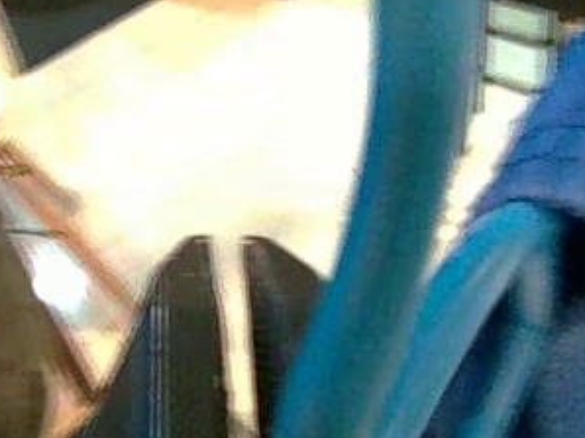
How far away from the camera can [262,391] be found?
7.2cm

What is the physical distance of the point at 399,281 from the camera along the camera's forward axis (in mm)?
63

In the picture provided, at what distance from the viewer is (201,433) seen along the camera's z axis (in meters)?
0.071

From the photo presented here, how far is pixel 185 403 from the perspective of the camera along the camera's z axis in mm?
74
